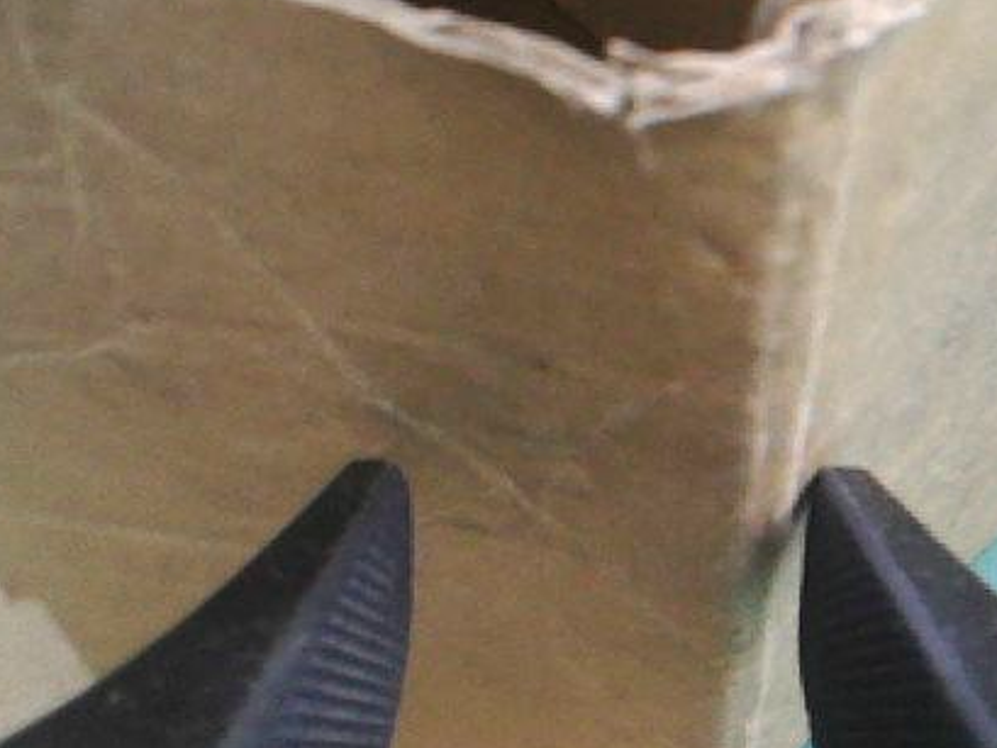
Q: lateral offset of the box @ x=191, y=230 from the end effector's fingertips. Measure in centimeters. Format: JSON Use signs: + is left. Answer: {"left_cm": 3.5}
